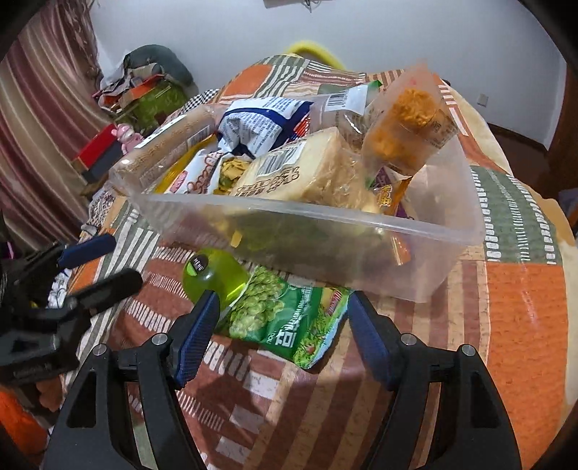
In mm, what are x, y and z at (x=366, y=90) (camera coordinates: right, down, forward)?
(64, -113, 134)

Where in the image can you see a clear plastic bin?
[452, 231]

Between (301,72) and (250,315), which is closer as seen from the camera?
(250,315)

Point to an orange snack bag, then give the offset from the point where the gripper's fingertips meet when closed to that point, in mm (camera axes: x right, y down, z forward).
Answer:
[408, 119], offset (57, -92, -49)

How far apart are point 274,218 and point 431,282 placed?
87mm

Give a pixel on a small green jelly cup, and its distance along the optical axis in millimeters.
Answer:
[217, 275], 131 millimeters

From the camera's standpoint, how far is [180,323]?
0.271ft

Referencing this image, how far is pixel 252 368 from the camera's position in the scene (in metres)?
0.117

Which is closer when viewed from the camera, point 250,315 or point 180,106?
point 250,315

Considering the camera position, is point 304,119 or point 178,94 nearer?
point 304,119

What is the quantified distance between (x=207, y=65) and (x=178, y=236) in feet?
5.469

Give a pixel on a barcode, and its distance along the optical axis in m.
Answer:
(281, 159), 0.121 m

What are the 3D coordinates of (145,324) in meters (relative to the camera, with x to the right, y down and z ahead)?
(-0.120, 0.074, 0.159)

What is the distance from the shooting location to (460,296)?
0.106 m

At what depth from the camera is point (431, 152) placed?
93 millimetres

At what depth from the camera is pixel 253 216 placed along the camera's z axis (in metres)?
0.111

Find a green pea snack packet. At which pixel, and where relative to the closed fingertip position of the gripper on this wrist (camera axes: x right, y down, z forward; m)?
(289, 318), offset (0.003, 0.005, -0.016)

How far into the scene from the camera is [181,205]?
0.132m

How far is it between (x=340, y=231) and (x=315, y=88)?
1.607 ft

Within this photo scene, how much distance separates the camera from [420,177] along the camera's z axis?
0.566 feet

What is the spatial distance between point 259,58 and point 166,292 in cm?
157.8

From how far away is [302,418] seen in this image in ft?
0.302
